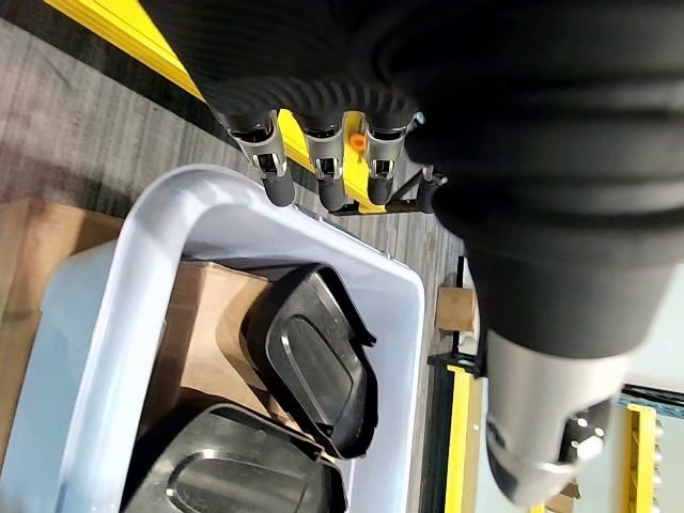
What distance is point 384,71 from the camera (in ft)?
0.197

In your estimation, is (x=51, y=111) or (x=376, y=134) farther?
(x=51, y=111)

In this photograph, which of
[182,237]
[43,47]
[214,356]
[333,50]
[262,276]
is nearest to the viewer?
[333,50]

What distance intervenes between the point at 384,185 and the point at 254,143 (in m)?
0.071

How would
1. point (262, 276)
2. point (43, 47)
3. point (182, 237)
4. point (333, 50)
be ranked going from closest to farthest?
point (333, 50)
point (182, 237)
point (262, 276)
point (43, 47)

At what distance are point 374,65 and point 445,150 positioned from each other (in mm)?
21

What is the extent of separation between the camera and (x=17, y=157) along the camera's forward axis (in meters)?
0.423

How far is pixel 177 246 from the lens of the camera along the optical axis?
0.596ft

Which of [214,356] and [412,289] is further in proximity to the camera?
[412,289]

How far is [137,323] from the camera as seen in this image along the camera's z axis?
16.6 cm

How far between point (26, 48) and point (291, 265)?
45.6cm

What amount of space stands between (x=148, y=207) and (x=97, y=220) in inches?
10.55

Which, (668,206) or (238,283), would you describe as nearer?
(668,206)

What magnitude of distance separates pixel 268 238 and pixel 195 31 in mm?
228

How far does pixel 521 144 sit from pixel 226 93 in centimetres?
7.4

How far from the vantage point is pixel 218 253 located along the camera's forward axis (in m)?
0.329

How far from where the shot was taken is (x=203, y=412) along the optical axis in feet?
0.855

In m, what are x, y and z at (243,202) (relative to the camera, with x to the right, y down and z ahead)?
(-0.071, -0.049, 0.221)

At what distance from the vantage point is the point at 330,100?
8.3 centimetres

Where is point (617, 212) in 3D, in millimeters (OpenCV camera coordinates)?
(38, -9, 48)

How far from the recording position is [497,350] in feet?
0.230

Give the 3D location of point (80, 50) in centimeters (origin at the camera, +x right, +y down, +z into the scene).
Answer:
(-38.1, -31.9, 46.6)

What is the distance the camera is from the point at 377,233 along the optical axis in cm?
114.2
